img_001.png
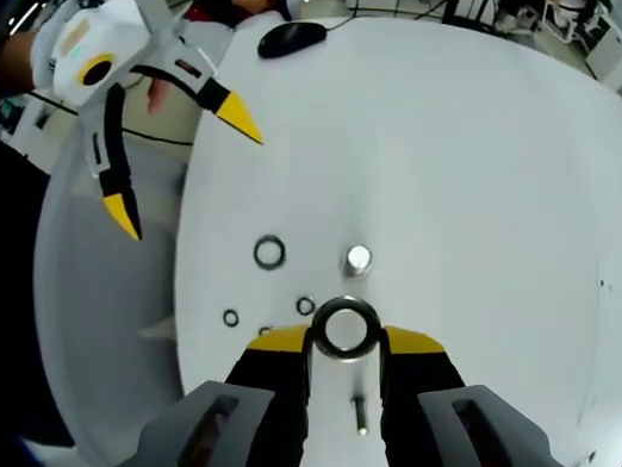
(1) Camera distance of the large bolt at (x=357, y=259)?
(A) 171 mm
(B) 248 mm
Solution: (A)
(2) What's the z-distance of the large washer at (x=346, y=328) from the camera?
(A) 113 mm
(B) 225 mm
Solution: (B)
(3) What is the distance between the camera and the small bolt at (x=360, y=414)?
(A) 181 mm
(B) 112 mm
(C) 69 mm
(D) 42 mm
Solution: (A)
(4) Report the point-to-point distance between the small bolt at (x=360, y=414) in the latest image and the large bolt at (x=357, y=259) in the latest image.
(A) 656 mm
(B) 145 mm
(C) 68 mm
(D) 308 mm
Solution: (B)
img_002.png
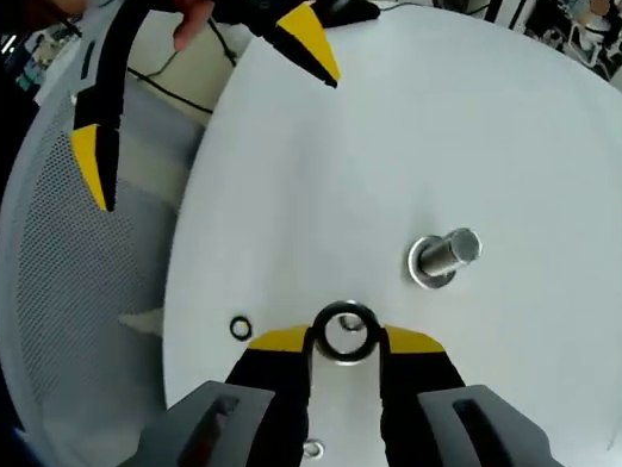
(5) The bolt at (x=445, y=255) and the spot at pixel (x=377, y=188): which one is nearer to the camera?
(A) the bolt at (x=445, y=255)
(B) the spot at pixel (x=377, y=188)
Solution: (A)
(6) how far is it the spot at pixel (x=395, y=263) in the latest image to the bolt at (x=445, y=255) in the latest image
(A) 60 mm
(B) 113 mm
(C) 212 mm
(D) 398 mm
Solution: (A)
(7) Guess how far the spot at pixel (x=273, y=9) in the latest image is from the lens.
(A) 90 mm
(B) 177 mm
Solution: (A)
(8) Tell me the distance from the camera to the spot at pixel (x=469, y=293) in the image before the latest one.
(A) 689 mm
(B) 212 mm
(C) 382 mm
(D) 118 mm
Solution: (B)
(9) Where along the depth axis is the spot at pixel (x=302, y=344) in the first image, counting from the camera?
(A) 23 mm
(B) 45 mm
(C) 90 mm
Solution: (C)
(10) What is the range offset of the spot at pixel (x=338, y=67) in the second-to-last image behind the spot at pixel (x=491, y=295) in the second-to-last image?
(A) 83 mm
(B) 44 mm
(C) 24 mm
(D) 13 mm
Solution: (A)
